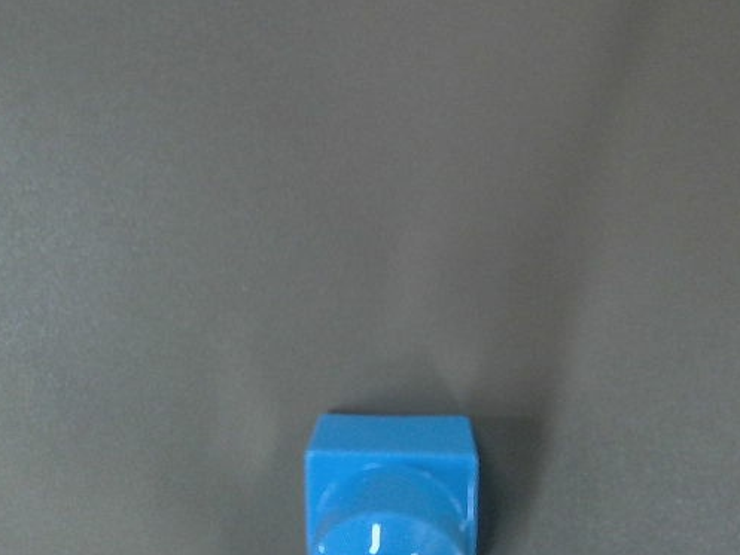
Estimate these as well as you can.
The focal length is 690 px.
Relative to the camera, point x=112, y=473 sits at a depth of 0.162m.
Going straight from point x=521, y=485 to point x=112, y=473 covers 0.096m.
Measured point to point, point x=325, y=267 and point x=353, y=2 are 0.053m apart.
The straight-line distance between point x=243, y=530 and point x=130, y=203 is 0.081m.
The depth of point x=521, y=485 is 0.154m.
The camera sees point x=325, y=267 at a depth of 0.148m.
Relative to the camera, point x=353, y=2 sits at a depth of 0.138m.
